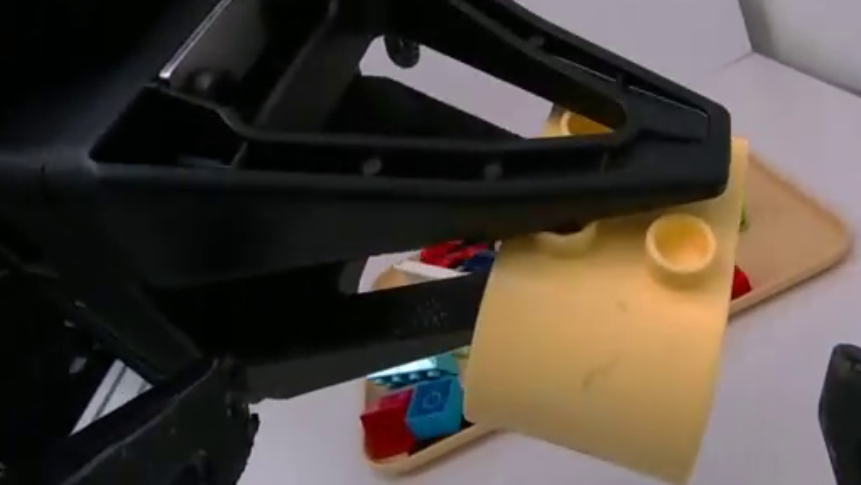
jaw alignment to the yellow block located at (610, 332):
Right 1.0 cm / up 1.3 cm.
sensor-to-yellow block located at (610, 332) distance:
8.6 cm.
